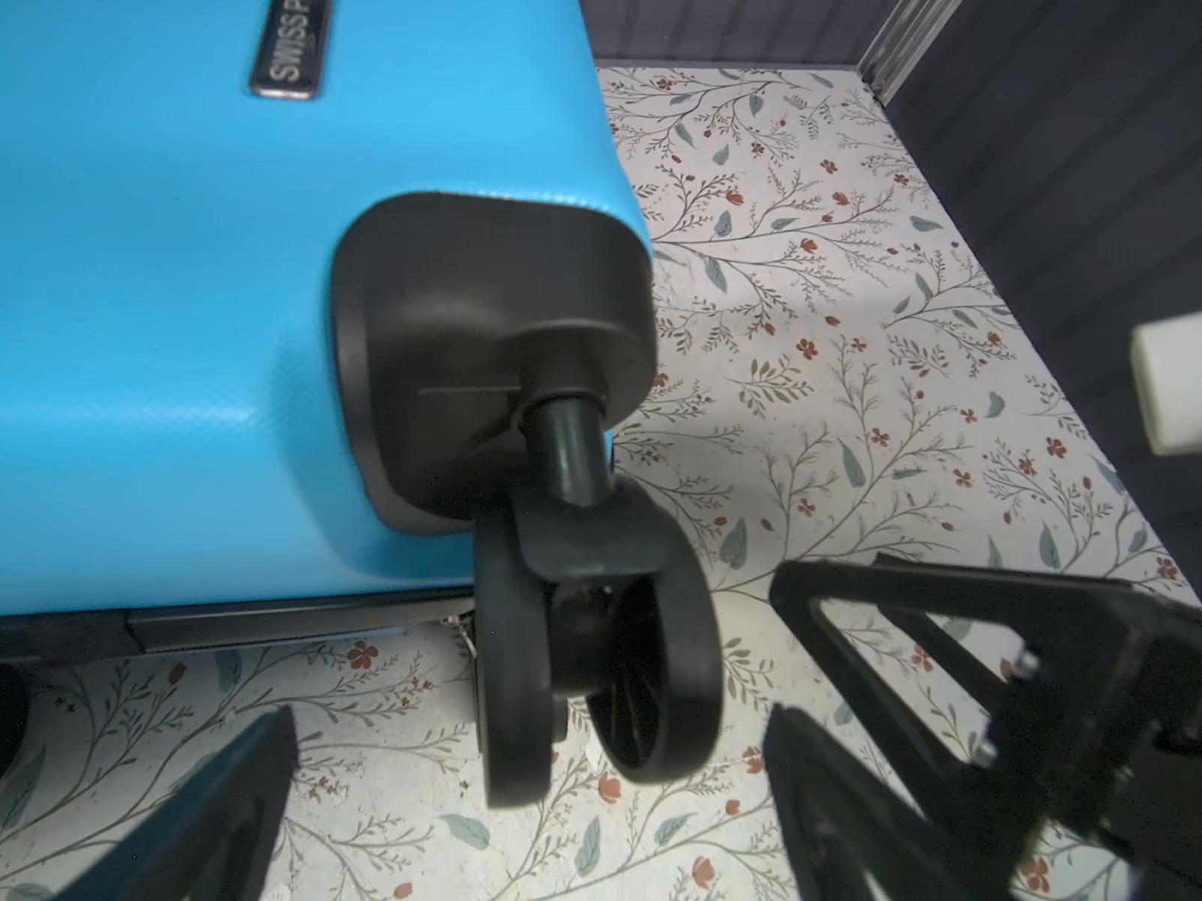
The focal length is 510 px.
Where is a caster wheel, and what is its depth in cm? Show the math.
Position in the image: (510, 617)
Opposite edges: (477, 658), (549, 655)
Apparent span = √((549 - 477)² + (658 - 655)²) = 72 px
Real span ≈ 1.2 cm
Distance = focal length · real span / apparent span = 510 · 1.2 / 72 = 8.5 cm
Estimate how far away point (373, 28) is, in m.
0.128
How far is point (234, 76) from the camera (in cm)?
11.4
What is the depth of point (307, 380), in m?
0.093
